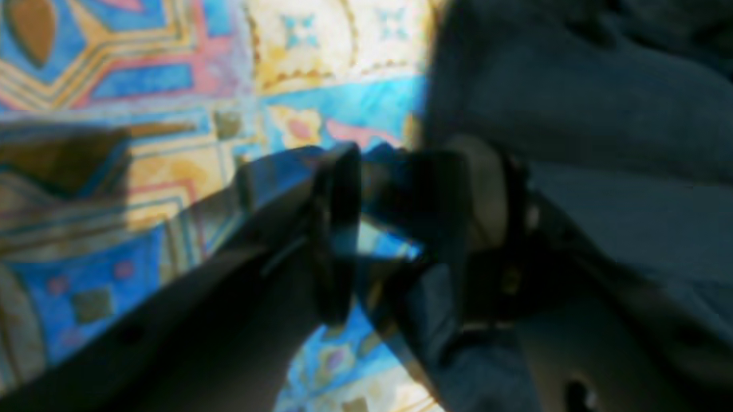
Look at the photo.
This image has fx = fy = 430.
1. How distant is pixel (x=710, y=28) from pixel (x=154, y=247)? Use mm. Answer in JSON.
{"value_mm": 216}
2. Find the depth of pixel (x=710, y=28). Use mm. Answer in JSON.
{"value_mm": 160}
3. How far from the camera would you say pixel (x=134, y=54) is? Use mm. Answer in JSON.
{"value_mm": 115}
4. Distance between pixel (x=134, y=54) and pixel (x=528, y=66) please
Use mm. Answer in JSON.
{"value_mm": 115}
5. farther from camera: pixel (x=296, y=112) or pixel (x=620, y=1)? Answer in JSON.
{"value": "pixel (x=620, y=1)"}
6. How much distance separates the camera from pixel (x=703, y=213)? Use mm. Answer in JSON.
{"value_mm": 159}
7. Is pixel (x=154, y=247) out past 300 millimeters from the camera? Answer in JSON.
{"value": false}
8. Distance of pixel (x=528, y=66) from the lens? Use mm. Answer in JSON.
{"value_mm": 139}
